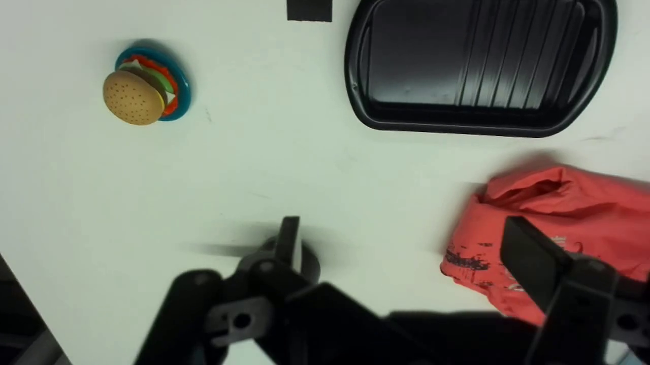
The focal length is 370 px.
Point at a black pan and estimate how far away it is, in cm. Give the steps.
Position in the image: (478, 61)
Opposite edges: (344, 68), (607, 68)
Span in the image = 607 - 344 = 263 px
Actual span: about 26.2 cm
Distance = focal length * actual span / span in the image = 370 * 26.2 / 263 = 36.9 cm
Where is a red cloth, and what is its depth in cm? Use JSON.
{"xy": [596, 223], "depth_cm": 45.5}
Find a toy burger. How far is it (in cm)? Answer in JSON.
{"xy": [135, 96], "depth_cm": 41.7}
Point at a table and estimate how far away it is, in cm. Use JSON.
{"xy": [253, 167], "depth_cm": 53.0}
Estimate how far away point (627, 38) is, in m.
0.38
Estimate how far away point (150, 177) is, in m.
0.57
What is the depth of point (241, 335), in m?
0.12
